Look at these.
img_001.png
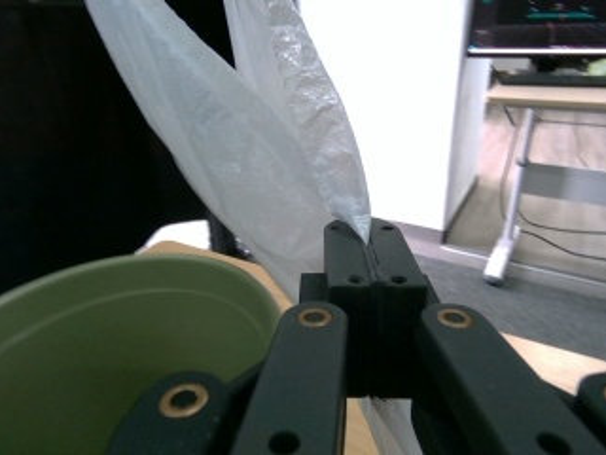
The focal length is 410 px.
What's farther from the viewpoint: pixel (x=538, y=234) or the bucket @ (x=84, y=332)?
pixel (x=538, y=234)
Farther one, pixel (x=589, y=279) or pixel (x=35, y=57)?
pixel (x=589, y=279)
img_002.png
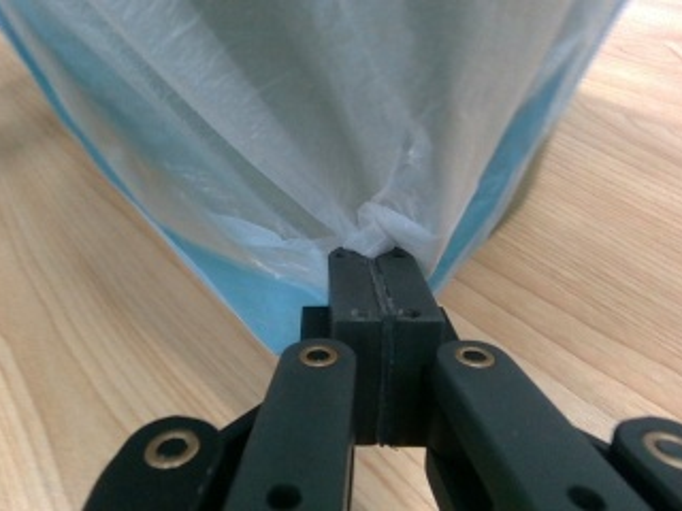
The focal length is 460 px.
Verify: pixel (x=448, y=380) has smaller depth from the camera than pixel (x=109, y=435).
yes
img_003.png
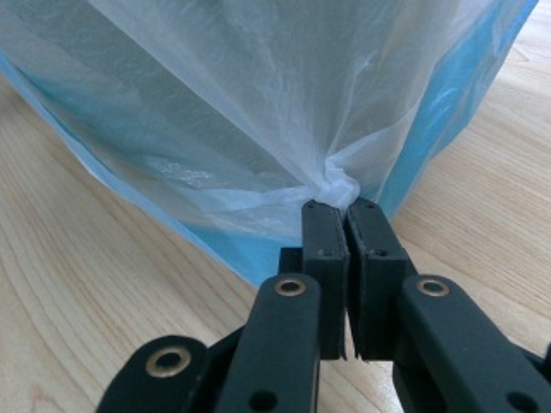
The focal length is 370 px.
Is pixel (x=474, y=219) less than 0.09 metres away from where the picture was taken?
no
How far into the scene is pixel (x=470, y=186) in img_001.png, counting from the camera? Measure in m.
2.24 metres
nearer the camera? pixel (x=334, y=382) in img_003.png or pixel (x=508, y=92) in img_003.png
pixel (x=334, y=382) in img_003.png
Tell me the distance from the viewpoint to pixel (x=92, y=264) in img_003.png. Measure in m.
0.17 metres
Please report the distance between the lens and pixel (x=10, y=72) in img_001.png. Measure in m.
1.11 metres
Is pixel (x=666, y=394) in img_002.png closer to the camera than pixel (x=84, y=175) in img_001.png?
yes
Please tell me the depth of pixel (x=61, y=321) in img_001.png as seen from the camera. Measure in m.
0.32 metres
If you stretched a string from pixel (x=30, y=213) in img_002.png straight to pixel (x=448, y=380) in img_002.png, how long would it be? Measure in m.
0.23 metres
